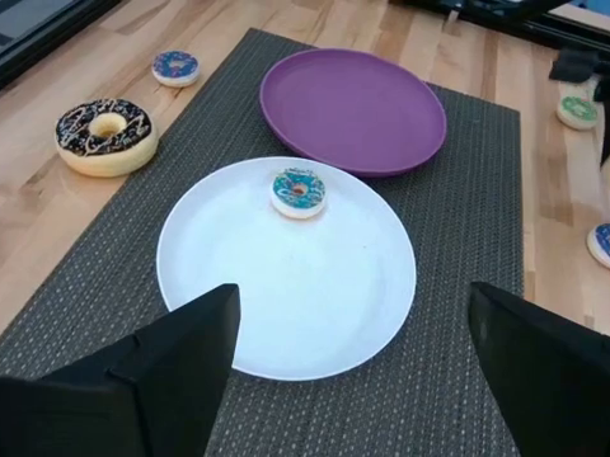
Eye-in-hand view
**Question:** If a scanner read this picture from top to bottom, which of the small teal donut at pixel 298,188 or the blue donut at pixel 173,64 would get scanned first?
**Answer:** The blue donut

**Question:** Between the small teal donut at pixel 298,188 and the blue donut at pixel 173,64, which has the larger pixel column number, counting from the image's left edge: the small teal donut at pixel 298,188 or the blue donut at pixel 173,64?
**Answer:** The small teal donut

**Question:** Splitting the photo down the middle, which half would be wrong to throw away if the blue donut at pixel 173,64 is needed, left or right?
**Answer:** Left

